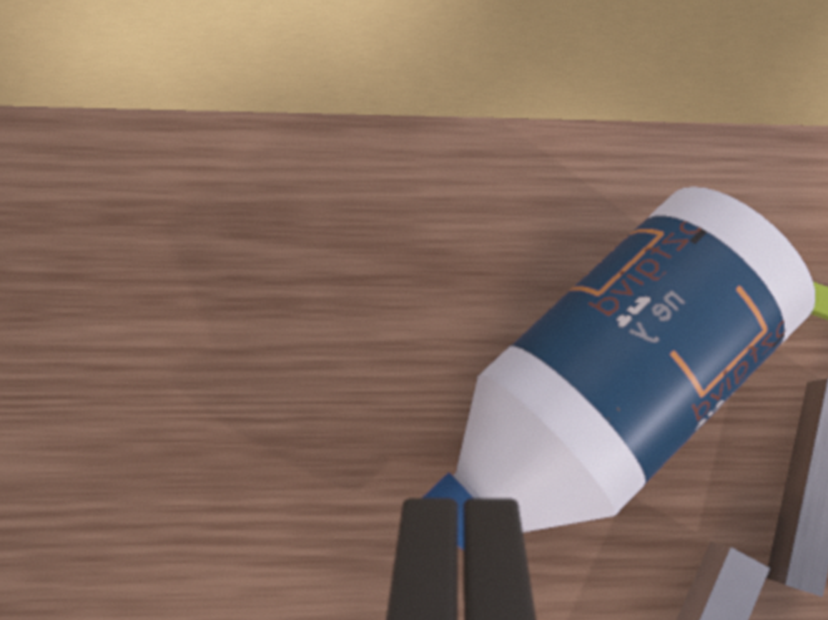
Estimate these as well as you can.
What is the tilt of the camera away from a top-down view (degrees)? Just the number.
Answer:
11
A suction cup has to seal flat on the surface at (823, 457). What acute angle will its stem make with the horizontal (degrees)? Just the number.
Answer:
90
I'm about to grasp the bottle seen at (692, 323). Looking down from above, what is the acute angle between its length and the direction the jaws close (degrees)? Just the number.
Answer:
43
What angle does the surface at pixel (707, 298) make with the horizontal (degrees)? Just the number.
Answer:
1
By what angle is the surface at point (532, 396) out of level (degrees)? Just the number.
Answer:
30
